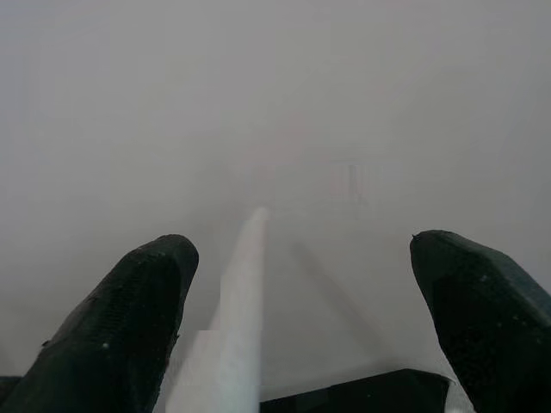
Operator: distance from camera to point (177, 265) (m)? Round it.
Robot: 0.09 meters
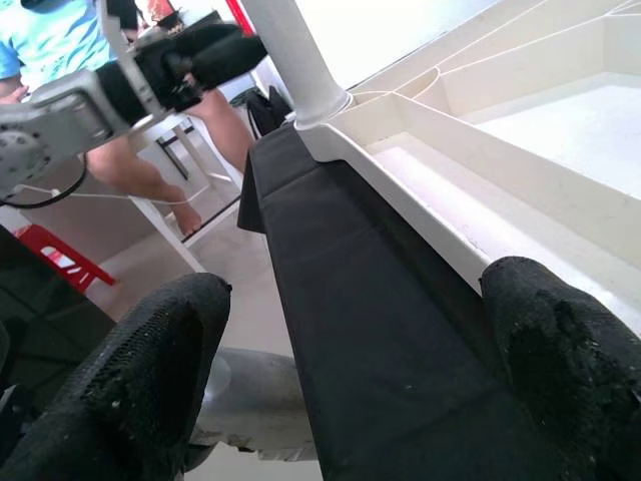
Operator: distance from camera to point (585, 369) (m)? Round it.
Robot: 0.06 meters
